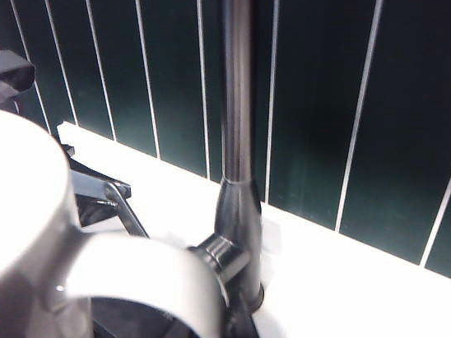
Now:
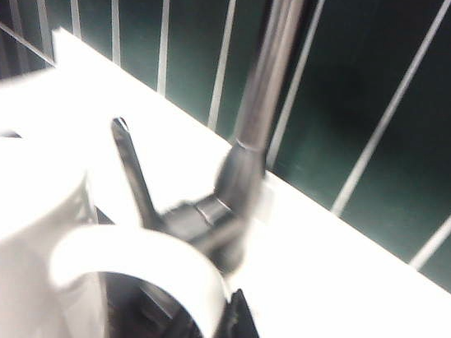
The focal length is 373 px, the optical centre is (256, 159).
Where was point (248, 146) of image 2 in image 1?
[236, 181]
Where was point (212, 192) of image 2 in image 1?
[214, 231]
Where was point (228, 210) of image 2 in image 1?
[230, 244]
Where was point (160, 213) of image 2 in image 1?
hidden
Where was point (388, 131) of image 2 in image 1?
[359, 144]
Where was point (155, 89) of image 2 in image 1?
[155, 155]
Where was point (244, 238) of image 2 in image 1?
[256, 270]
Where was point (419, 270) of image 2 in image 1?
[425, 266]
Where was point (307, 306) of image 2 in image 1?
[330, 326]
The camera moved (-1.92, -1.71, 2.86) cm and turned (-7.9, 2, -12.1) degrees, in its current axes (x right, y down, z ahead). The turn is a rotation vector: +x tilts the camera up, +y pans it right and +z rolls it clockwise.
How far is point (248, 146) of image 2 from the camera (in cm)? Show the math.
Same point in image 1: (236, 181)
Lens distortion: small
Without the rotation = (236, 181) rotated by (7.9, -2, 12.1) degrees = (224, 124)
Disparity in x = 224 - 248 = -24 px
Pixels from centre = 224 - 256 = -32 px
Depth = (focal length × move right - pixels from centre × move ahead) / disparity = (373 × (-1.92) - (-32) × 2.86) / (-24) = (-716.16 - (-91.52)) / (-24) = -624.64 / (-24) = 26.0 cm
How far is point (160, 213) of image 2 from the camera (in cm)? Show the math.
Same point in image 1: hidden, so can't triangulate
Depth ≈ 25.7 cm
